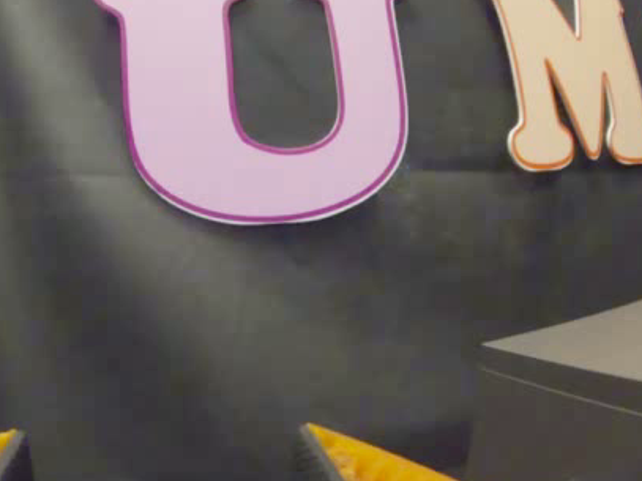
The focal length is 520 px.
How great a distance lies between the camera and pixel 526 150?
1.441 feet

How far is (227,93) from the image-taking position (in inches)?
14.05

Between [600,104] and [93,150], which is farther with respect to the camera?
[600,104]

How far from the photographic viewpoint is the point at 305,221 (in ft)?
1.217

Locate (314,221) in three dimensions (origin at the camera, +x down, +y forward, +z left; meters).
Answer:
(-0.015, 0.373, 0.004)

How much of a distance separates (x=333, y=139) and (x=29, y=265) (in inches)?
9.70

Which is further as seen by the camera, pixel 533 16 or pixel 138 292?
pixel 533 16

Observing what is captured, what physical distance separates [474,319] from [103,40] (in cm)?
38.7

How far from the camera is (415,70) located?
41.2 centimetres

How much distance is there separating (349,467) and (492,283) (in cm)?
32.5

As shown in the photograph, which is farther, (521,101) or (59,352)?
(521,101)

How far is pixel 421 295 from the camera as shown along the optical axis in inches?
15.58

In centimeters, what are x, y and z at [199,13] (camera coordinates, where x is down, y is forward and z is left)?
(-20.1, 35.5, 8.3)

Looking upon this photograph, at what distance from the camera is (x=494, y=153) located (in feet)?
1.410

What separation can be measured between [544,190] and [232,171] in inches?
11.31

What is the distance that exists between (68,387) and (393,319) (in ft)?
0.802

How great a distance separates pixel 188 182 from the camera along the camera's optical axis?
13.64 inches

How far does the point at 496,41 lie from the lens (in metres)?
0.446

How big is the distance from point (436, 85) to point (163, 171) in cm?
24.2

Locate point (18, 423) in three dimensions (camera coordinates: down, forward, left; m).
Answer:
(0.162, 0.313, 0.214)

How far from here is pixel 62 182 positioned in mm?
327
